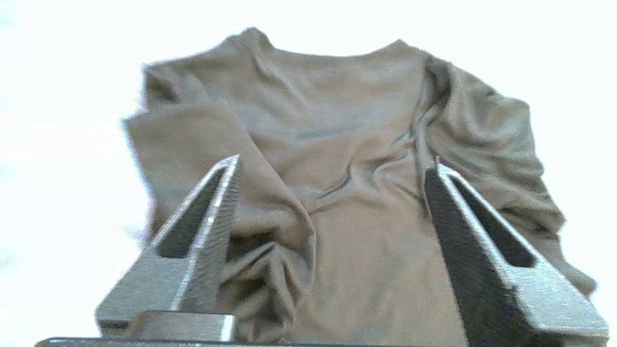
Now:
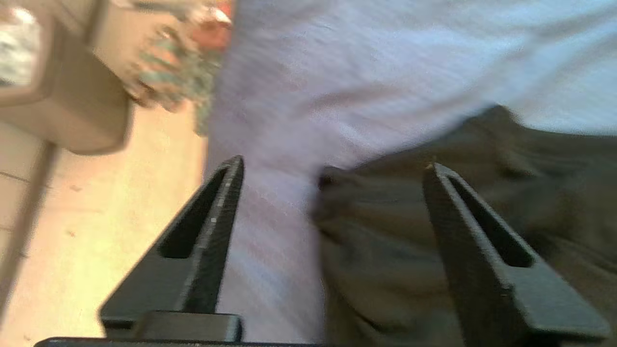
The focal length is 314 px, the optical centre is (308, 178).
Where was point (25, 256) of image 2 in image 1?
out of view
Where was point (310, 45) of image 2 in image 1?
out of view
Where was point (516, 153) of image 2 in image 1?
[267, 64]
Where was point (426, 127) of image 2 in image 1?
[196, 42]
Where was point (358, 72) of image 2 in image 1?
out of view
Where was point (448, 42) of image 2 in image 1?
out of view
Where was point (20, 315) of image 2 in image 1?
out of view
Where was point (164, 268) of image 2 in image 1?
on the gripper
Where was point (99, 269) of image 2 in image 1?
out of view
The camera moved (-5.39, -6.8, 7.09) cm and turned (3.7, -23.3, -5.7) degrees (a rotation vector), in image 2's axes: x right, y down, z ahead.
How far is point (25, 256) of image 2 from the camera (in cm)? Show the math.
Same point in image 1: out of view, so can't triangulate
Depth ≈ 82.7 cm
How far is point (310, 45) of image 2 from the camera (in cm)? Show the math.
Same point in image 1: out of view, so can't triangulate
Depth ≈ 25.5 cm
